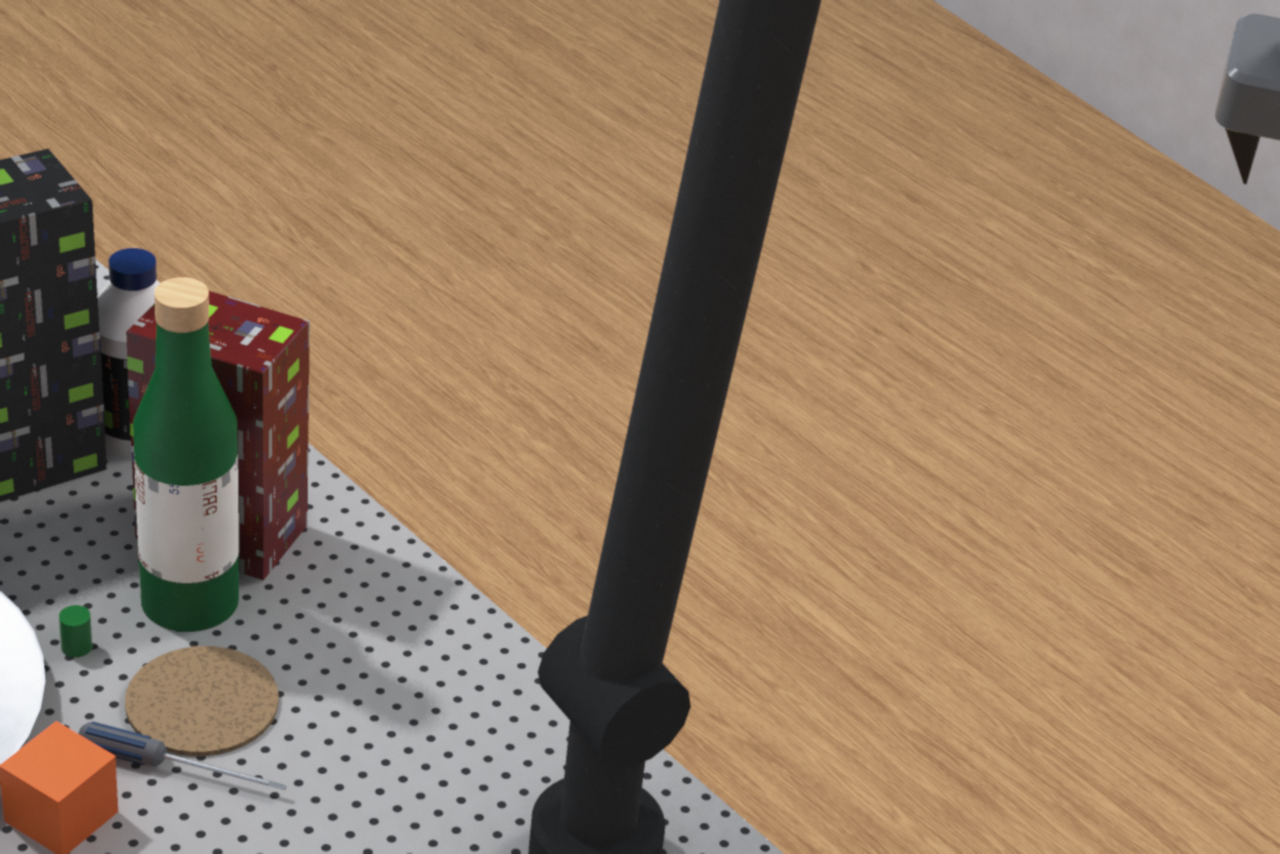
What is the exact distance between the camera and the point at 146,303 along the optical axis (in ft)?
5.114

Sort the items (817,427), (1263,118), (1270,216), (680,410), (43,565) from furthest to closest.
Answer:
1. (1270,216)
2. (817,427)
3. (43,565)
4. (1263,118)
5. (680,410)

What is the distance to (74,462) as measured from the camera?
1583 millimetres

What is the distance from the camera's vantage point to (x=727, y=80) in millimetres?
1073

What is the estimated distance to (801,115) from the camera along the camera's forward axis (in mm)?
3817

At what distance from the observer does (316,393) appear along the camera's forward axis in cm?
313.4

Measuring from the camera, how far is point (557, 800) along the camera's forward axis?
1.356m

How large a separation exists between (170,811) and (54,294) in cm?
33.8

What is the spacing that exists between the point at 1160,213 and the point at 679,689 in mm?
2571

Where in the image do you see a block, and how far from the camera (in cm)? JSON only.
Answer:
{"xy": [59, 788], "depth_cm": 131.7}

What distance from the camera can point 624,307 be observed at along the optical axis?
335.2 cm

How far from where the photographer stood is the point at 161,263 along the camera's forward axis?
333.5 cm

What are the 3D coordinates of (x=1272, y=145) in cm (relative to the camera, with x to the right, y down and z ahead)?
(94.4, -42.0, 363.4)

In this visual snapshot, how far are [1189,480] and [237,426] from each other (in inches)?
76.59

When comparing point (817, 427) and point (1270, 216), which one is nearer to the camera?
point (817, 427)

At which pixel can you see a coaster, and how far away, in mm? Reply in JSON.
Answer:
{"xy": [202, 700], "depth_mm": 1436}

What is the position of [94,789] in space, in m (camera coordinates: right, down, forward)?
(-0.299, 0.199, 1.335)

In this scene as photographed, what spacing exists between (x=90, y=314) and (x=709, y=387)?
52.5 centimetres

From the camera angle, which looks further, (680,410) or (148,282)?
(148,282)
